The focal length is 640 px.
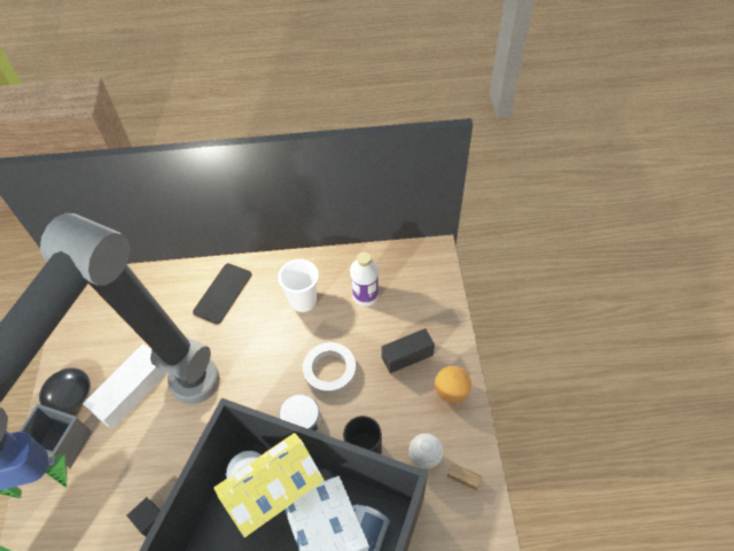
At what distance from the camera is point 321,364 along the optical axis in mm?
1402

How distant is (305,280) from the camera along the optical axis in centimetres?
148.3

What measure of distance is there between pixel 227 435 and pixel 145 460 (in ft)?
0.657

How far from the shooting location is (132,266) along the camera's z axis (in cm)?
156.8

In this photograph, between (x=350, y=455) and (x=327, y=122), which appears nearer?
(x=350, y=455)

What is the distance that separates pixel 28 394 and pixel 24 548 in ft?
3.546

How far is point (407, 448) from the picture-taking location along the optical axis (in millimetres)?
1290

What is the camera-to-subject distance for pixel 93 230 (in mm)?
896

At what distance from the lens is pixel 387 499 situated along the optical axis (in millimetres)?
1230

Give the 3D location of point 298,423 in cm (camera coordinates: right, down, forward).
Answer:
(-13.8, 29.8, 129.0)

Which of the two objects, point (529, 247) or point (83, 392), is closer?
point (83, 392)

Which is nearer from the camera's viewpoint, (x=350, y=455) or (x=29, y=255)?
(x=350, y=455)

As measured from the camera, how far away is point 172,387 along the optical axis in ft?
4.406

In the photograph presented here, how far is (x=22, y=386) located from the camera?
85.48 inches

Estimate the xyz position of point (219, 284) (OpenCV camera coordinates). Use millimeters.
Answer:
(-351, 21, 1522)

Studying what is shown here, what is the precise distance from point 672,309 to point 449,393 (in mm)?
1347

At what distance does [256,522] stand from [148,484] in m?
0.309
